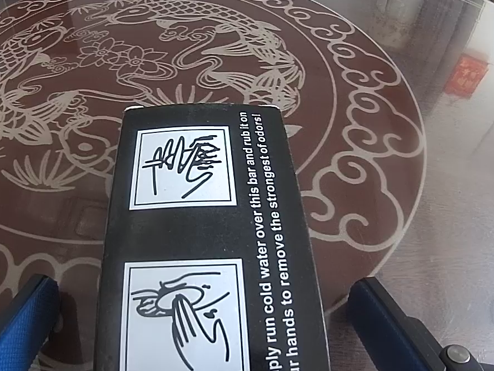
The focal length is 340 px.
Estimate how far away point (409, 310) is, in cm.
10.4
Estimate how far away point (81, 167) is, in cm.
14.4
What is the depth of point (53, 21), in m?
0.228
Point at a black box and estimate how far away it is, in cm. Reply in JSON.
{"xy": [213, 324], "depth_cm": 7.4}
